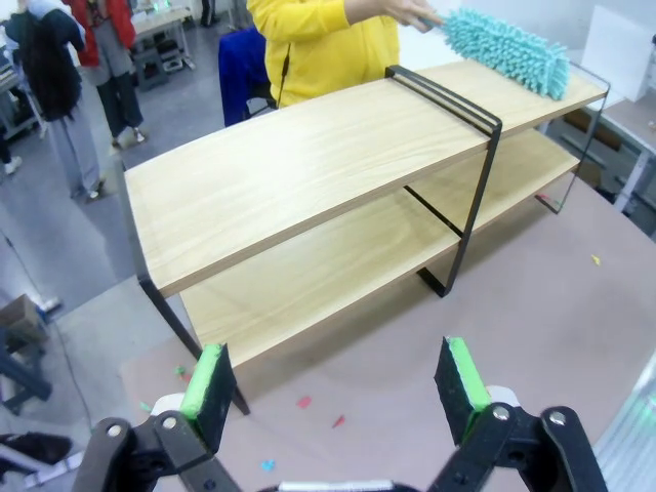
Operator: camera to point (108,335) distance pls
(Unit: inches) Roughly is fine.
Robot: 61
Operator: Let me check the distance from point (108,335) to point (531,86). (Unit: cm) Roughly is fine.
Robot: 186
